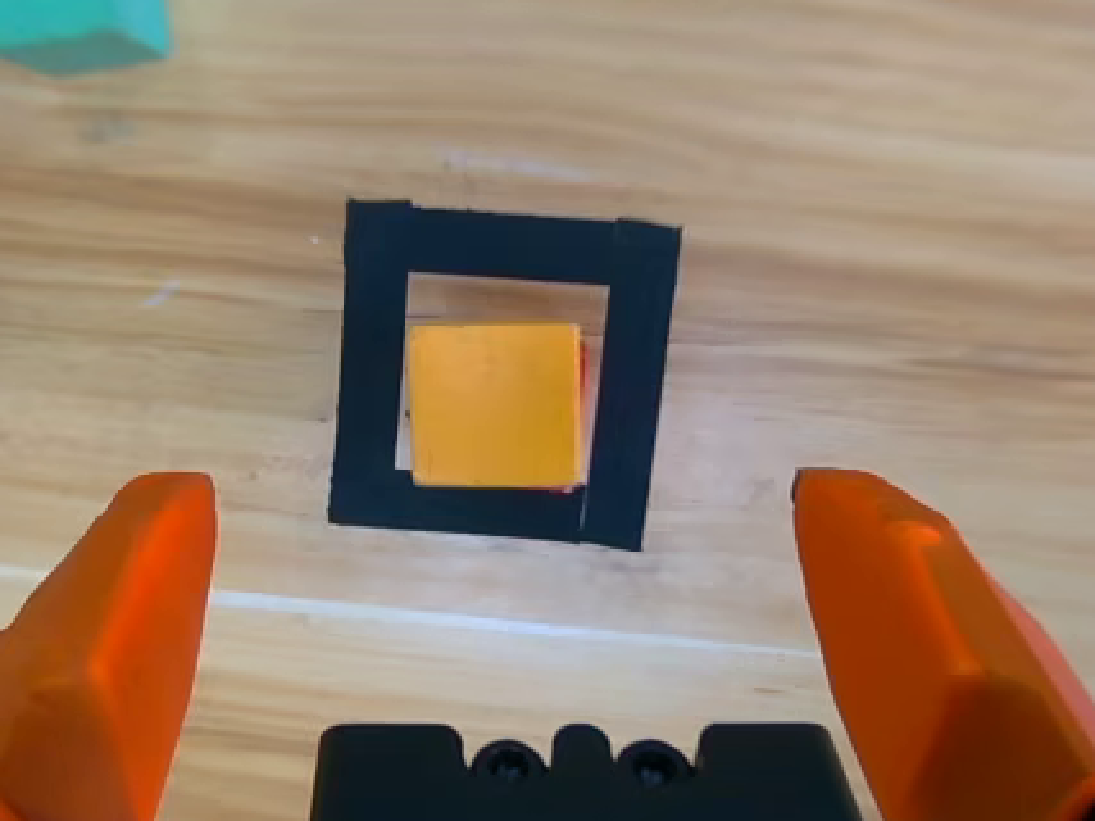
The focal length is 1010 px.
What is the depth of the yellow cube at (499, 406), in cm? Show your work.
Real size ≈ 4.0 cm
Endpoints: (411, 406), (580, 406)
Size in the image = 580 - 411 = 169 px
Depth = focal length * real size / size in the image = 1010 * 4.0 / 169 = 23.9 cm
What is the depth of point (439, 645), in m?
0.334
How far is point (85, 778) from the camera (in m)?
0.100
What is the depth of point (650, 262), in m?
0.306
